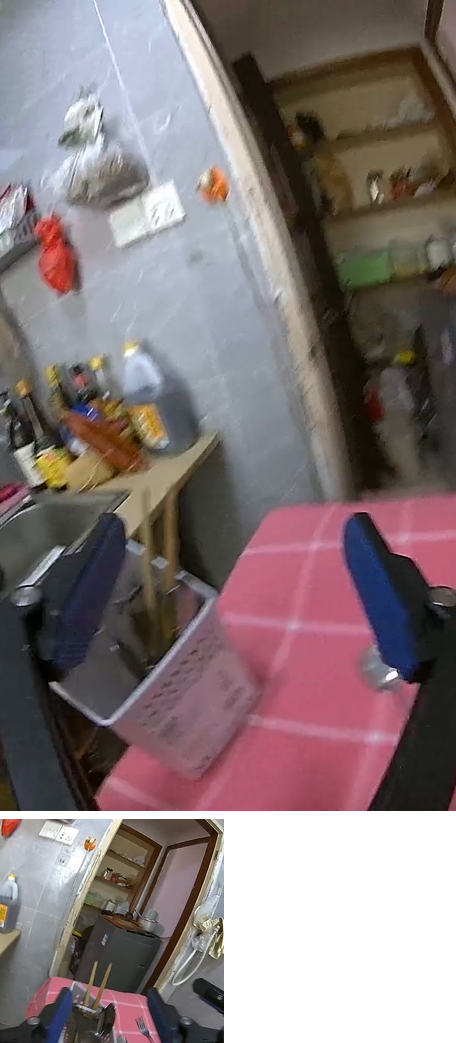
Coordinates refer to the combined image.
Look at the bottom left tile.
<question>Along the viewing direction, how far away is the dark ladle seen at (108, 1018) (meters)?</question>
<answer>0.202 meters</answer>
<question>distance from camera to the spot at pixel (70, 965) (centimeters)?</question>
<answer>176.9 centimeters</answer>
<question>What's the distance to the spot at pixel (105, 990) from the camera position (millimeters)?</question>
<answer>509 millimeters</answer>
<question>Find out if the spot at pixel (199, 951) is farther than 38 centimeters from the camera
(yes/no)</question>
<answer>yes</answer>
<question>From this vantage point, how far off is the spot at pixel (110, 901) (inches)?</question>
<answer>83.7 inches</answer>
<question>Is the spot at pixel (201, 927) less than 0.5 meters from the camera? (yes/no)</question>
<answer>no</answer>
